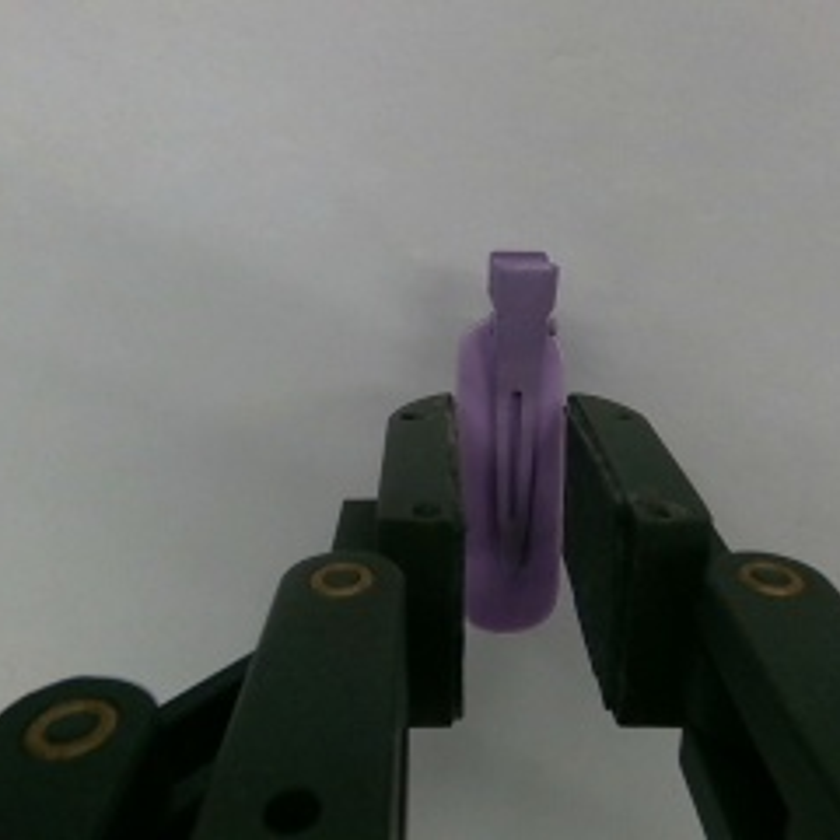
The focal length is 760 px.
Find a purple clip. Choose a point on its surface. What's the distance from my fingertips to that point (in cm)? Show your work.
Where the fingertips would meet: at (510, 463), depth ≈ 11.2 cm
Purple clip: at (512, 474), depth ≈ 9.6 cm
Forward = object depth − fingertip depth = 9.6 − 11.2 = -1.6 cm
Right of the fingertips ≈ -0.1 cm
Down from the fingertips ≈ 0.0 cm
Straight-line distance = √(forward² + right² + down²) = √((-1.6)² + (-0.1)² + 0.0²) = 1.6 cm
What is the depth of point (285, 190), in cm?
12.0
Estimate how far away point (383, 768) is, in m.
0.051
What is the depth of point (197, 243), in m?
0.122
